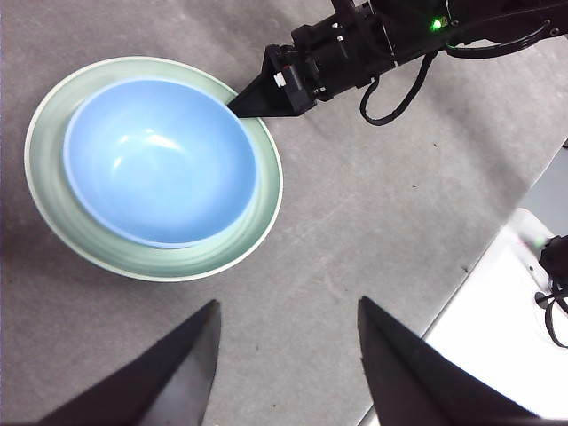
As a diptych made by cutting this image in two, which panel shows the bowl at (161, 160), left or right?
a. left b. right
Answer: a. left
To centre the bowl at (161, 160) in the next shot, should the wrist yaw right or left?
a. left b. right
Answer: a. left
